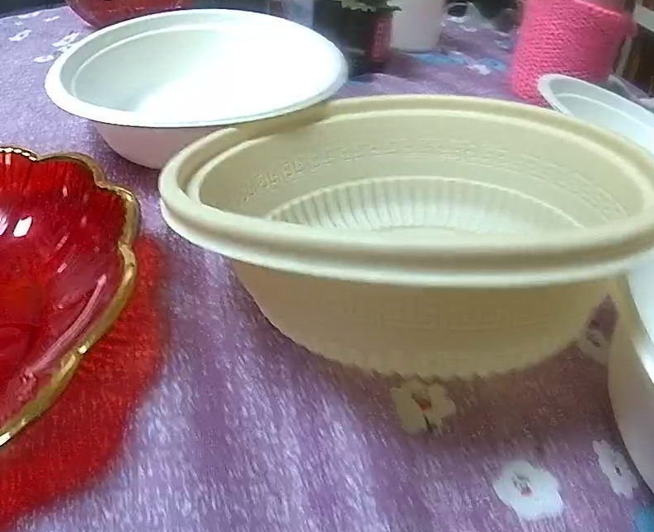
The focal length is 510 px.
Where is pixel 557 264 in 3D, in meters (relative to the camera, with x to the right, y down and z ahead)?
(0.046, -0.003, 0.096)

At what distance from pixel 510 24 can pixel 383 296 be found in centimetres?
125.6

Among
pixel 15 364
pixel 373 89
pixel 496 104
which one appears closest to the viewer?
pixel 15 364

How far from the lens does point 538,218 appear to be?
0.182 m

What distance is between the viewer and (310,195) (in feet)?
0.638

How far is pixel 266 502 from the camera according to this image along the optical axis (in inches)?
4.41

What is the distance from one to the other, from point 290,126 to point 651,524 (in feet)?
0.614

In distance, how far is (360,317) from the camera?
114 millimetres

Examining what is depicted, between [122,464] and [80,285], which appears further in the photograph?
[80,285]

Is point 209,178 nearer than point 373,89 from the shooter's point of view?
Yes

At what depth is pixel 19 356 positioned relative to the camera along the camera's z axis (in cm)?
13.1

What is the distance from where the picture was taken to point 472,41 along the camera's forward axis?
519 millimetres

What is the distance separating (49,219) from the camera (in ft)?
0.545

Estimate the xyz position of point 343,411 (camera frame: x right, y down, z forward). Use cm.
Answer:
(0.5, 4.0, 13.6)

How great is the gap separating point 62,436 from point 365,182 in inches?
5.70

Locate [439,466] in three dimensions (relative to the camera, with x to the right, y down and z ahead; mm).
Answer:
(32, 52, 128)

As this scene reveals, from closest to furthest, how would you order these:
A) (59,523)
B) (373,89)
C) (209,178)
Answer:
1. (59,523)
2. (209,178)
3. (373,89)

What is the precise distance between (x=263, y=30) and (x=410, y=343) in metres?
0.207

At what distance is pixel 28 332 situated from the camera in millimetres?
138

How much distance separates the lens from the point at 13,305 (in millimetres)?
146

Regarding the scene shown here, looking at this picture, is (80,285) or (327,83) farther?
(327,83)

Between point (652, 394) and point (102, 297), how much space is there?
0.147 meters

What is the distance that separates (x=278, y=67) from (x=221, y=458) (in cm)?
19.7
